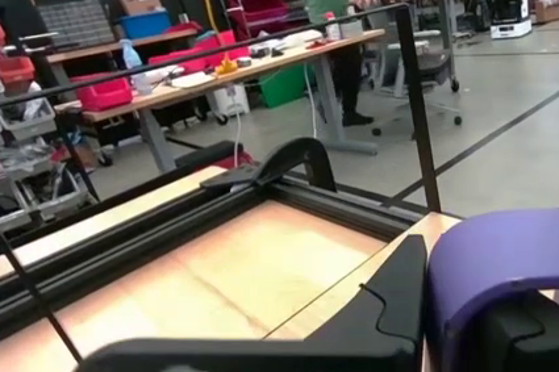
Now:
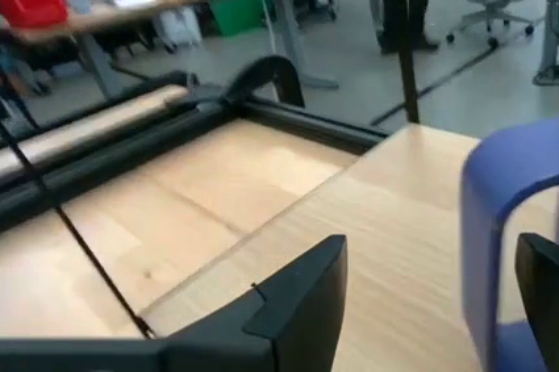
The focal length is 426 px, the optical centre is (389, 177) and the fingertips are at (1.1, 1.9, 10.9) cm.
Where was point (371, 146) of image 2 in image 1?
[394, 233]
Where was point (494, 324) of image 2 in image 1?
out of view
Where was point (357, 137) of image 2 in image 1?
[381, 223]
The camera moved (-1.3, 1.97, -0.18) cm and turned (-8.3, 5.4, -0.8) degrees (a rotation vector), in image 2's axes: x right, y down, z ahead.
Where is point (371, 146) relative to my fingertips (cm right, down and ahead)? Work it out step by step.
Match in image 1: (394, 233)
Lens distortion: small
Without the rotation = (394, 233) rotated by (8.3, -5.4, 0.8) degrees = (353, 171)
Parallax in y = 171 - 146 = 25 px
Pixels from centre = 171 - 177 = -6 px
Depth = (focal length × move down - pixels from centre × move ahead) / parallax = (426 × 1.97 - (-6) × (-0.18)) / 25 = (839.22 - 1.08) / 25 = 838.14 / 25 = 33.5 cm
Right of the camera = (x - centre x) × depth / focal length = (371 - 389) × 33.5 / 426 = -1.4 cm
Down from the camera = (y - centre y) × depth / focal length = (146 - 177) × 33.5 / 426 = -2.4 cm
Offset = (right, down, depth) - fingertips = (-1.4, -2.4, 33.5) - (1.1, 1.9, 10.9) = (-2.5, -4.3, 22.6) cm
Between the fingers? no
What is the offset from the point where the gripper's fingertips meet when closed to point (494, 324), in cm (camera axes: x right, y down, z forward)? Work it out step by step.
Match in image 1: out of view, so can't triangulate
Estimated depth ≈ 10.2 cm
Right of the camera = (x - centre x) × depth / focal length = (494 - 389) × 10.2 / 426 = 2.5 cm
Down from the camera = (y - centre y) × depth / focal length = (324 - 177) × 10.2 / 426 = 3.5 cm
Offset = (right, down, depth) - fingertips = (2.5, 3.5, 10.2) - (1.1, 1.9, 10.9) = (1.4, 1.6, -0.7) cm
Between the fingers? maybe
